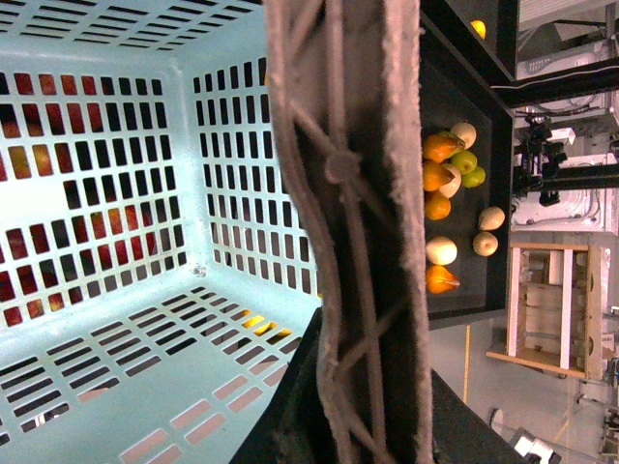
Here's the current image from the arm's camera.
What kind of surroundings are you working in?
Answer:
It looks like an indoor area with containers of produce and a cluttered background of shelves or crates.
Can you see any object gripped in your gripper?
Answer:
No, none that's visible
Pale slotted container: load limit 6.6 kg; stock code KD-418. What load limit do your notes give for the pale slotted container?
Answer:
The load limit given for the pale slotted container is 6.6 kg.
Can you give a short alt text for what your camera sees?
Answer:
A pale slotted plastic container beside a dark bin of yellow, green and tan produce, with a long brownish bar crossing in front.
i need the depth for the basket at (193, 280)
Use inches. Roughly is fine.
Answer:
14
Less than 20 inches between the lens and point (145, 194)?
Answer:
Yes
